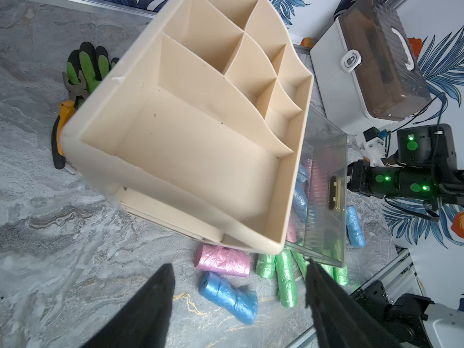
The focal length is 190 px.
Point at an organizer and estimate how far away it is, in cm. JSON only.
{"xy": [183, 137], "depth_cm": 16.9}
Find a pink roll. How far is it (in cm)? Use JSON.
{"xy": [216, 259], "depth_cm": 35.5}
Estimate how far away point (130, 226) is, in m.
0.328
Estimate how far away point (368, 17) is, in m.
0.540
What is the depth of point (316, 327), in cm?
8.5
